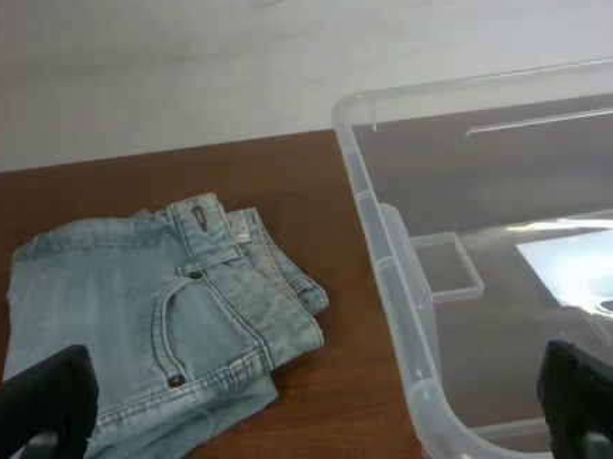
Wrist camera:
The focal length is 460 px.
Q1. How close are the fingertips to the container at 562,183, distance-wise? Use centimeters. Digits only.
A1. 35.4

Q2. How much lateral travel brings the tool tip in line with the blue garment at 143,287? Use centimeters. Digits only. Use signs: + is right.
A2. -13.3

Q3. Determine the axial distance between the fingertips and the blue garment at 143,287. Use centimeters. Digits only.
A3. 21.0

